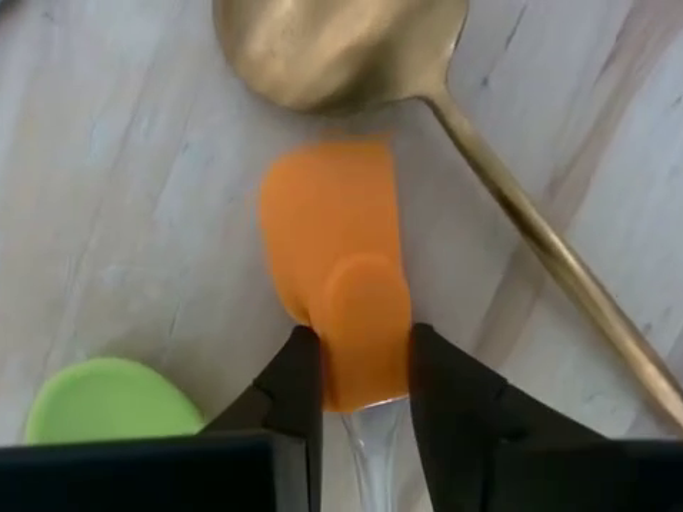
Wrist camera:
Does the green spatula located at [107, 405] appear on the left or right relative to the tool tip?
left
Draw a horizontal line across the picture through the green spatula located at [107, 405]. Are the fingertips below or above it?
above
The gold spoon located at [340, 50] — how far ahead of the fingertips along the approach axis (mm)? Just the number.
7
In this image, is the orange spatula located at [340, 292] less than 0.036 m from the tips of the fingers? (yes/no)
yes
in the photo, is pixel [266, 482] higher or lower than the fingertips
lower
